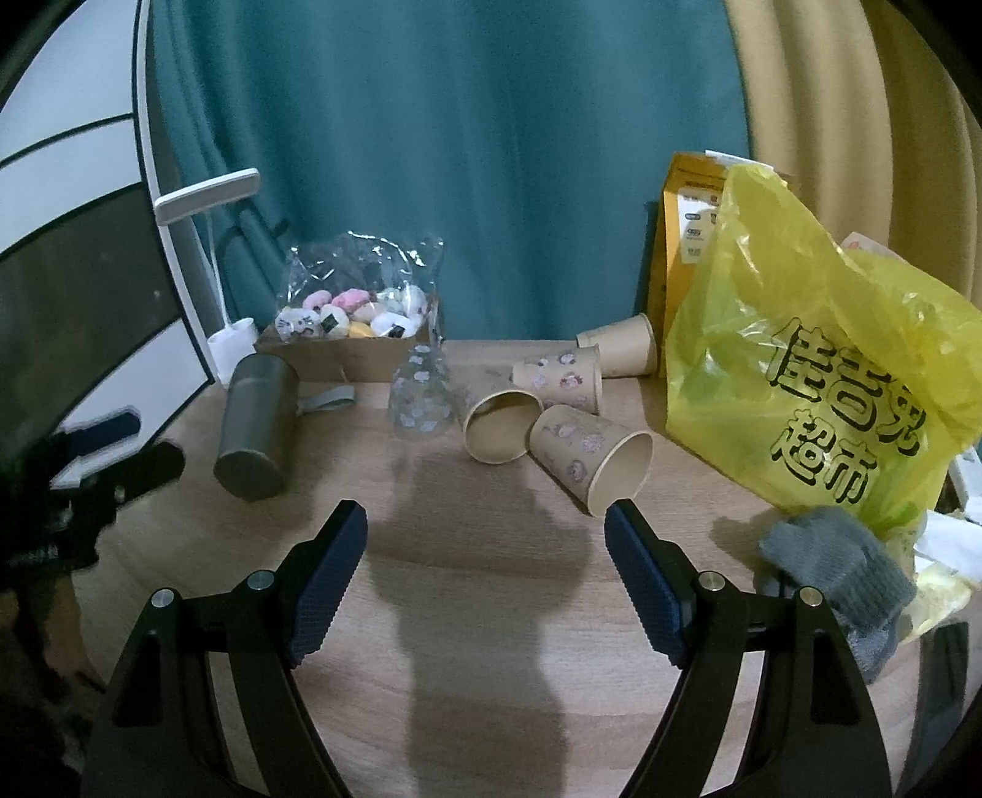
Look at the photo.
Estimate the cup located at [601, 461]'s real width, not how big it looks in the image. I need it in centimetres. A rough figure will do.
6

